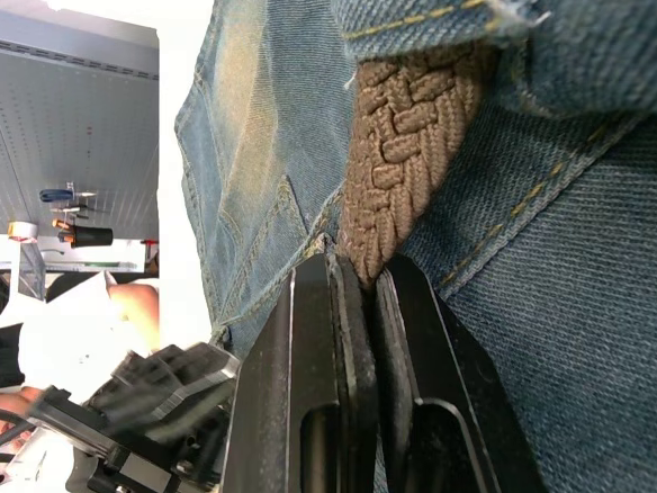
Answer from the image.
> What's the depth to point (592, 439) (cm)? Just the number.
7.8
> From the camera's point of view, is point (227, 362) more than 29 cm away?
No
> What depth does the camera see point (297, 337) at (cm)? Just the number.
6.5
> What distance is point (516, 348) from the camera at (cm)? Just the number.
9.1
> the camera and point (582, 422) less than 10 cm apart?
Yes
